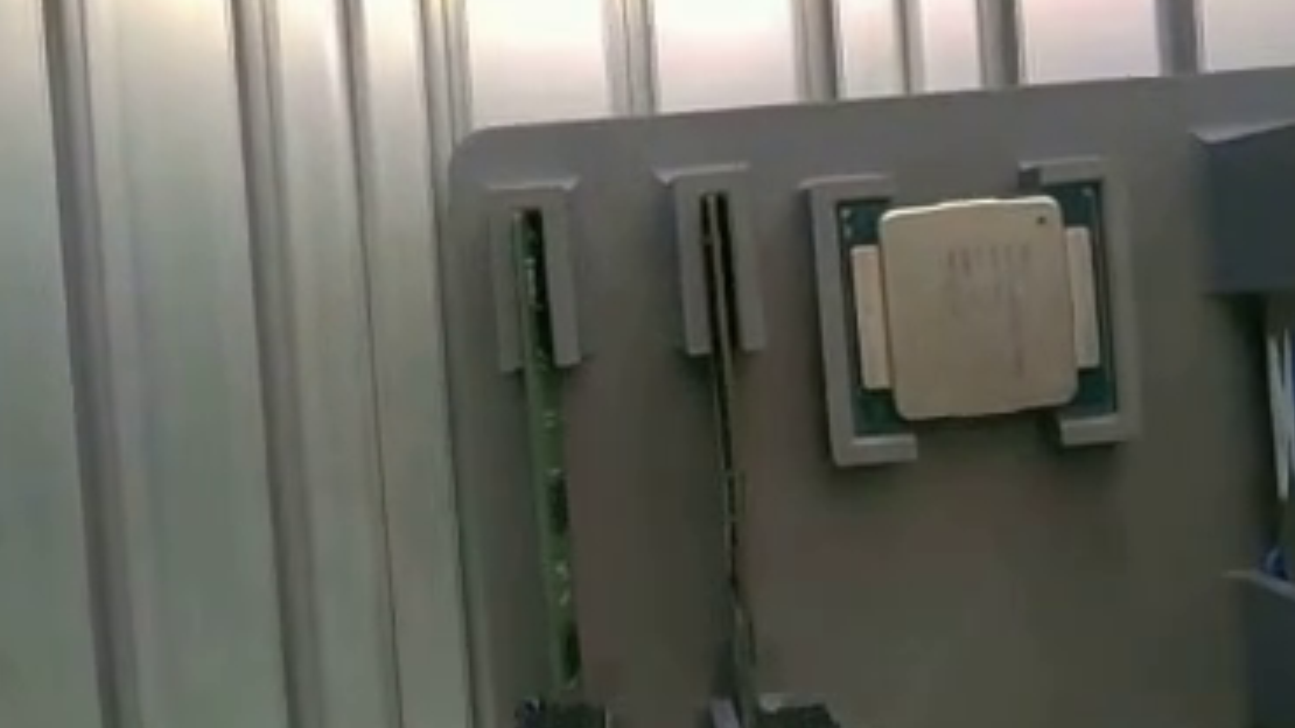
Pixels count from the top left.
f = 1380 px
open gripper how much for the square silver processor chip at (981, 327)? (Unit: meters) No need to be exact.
0.04 m
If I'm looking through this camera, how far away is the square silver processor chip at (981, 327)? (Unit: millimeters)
278 mm
